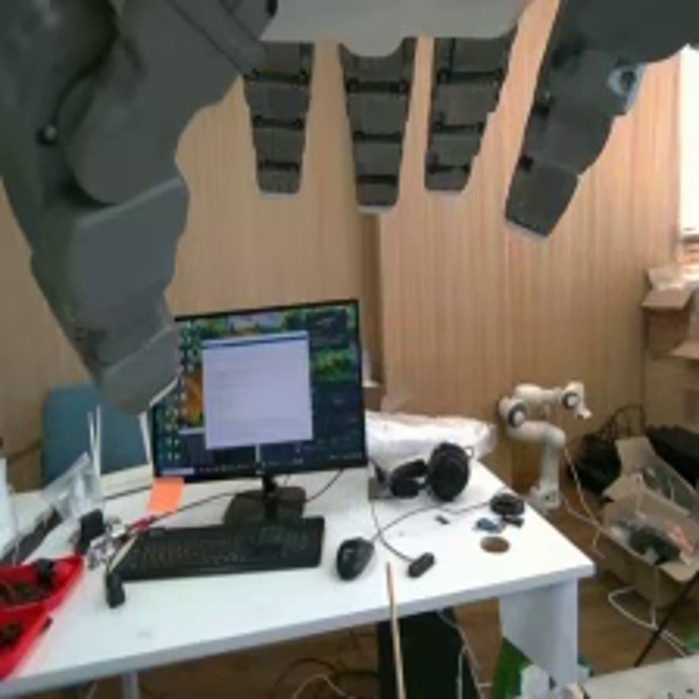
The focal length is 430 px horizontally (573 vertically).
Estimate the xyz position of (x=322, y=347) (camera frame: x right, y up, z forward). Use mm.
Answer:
(-80, 0, 1108)

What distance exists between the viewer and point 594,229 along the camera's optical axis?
2.83 meters

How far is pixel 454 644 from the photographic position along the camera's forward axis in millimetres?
1054

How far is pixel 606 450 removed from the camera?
2805mm

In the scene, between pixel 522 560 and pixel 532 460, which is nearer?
pixel 522 560

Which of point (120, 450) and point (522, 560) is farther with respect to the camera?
point (120, 450)

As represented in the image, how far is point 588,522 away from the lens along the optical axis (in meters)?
2.53

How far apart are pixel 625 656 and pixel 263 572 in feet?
5.43

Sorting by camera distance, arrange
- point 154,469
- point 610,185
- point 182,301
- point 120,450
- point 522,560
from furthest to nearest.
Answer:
point 610,185, point 182,301, point 120,450, point 154,469, point 522,560

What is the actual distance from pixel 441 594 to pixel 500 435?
2139 mm

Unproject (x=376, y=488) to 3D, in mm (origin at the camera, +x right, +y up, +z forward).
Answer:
(61, -294, 1189)

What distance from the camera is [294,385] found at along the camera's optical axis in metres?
1.10

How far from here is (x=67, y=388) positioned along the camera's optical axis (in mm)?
2401

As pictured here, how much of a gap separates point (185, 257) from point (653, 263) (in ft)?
10.09

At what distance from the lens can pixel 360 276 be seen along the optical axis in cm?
268.3

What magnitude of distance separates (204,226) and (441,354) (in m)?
1.55

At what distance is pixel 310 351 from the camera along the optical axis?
3.637ft

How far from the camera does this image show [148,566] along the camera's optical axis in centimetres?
91.1

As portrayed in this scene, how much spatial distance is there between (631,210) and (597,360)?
79.6 centimetres

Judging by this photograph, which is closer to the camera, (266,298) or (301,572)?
(301,572)

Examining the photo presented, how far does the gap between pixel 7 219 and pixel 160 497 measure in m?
2.10

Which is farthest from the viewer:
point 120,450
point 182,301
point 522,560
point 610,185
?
point 610,185

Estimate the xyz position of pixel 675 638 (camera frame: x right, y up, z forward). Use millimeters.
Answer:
(1281, -872, 1693)
